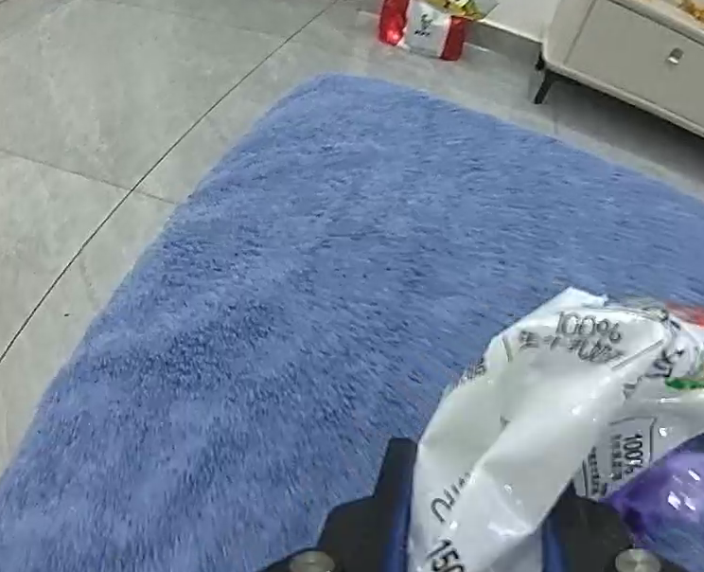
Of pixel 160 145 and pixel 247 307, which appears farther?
pixel 160 145

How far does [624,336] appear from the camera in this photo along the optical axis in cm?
9.9

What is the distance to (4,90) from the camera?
1.208 meters

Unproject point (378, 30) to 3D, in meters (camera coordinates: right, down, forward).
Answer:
(0.056, -0.791, 1.689)

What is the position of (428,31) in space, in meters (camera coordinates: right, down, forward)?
(0.198, -0.751, 1.591)

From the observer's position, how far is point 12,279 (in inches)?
33.05

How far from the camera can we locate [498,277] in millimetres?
291

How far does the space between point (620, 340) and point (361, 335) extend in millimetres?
159

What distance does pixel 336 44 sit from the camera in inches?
63.51

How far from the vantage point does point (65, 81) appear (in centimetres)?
126.6

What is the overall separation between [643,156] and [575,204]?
1365 mm

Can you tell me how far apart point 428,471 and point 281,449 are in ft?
0.398

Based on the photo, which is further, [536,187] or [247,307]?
[536,187]

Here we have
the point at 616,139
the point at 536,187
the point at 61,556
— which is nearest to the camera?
the point at 61,556

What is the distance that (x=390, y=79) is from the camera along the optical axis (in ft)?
4.944

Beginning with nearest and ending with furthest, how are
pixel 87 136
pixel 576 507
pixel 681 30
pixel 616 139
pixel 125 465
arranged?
1. pixel 576 507
2. pixel 125 465
3. pixel 87 136
4. pixel 681 30
5. pixel 616 139

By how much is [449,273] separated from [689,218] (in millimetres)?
217

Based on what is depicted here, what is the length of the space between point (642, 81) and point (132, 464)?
164.0 cm

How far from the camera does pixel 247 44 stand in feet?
4.990

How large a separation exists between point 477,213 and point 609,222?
9.5cm

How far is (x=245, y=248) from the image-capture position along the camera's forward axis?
276mm

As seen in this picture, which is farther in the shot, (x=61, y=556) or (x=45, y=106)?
(x=45, y=106)

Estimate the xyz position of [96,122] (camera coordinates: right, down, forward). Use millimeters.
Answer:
(-581, -354, 1166)
